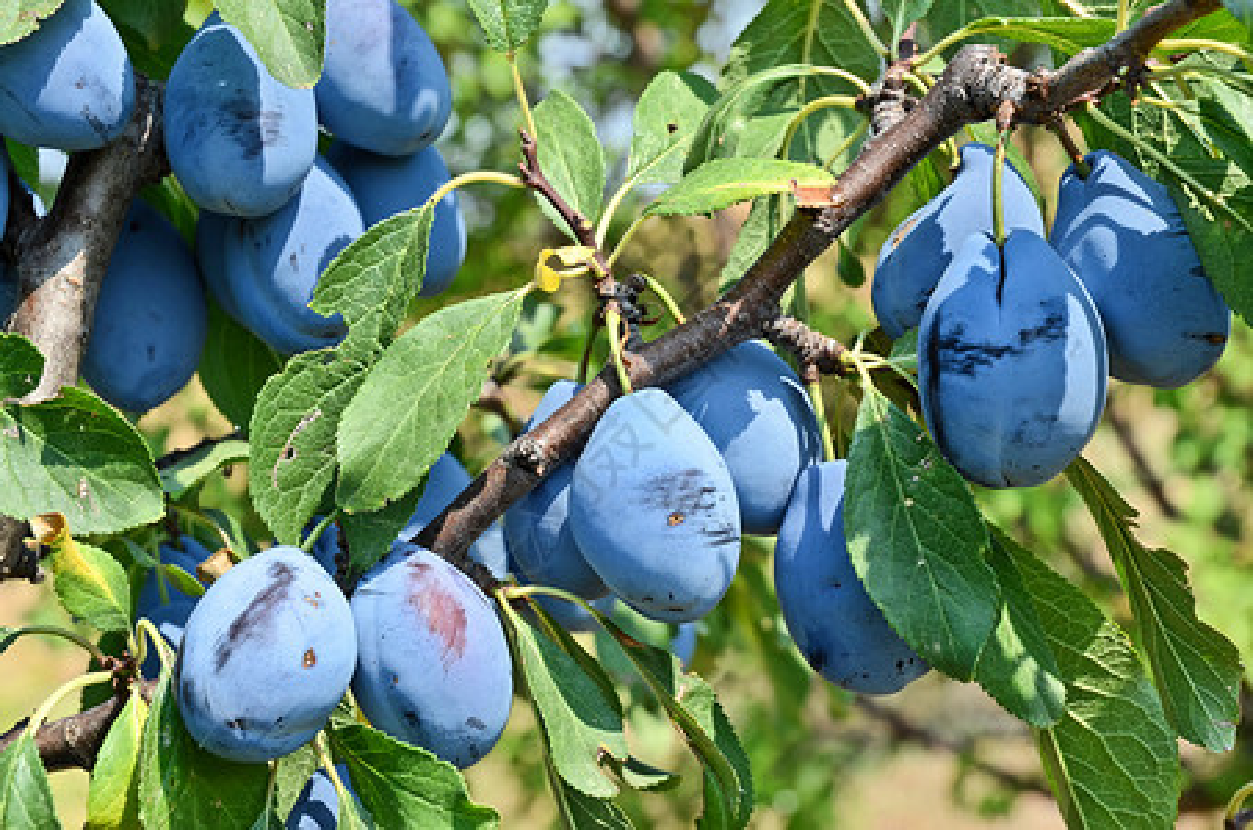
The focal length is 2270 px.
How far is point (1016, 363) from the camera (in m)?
0.424
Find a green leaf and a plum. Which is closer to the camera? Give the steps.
Green leaf: at (1168, 623), depth ≈ 49.3 cm
Plum: at (1010, 363), depth ≈ 42.4 cm
Compare the depths: 42.4 < 49.3
Closer to the camera: plum
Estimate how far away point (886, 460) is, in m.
0.453
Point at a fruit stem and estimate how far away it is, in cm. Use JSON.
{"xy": [999, 189], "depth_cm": 44.3}
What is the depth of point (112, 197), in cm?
49.5
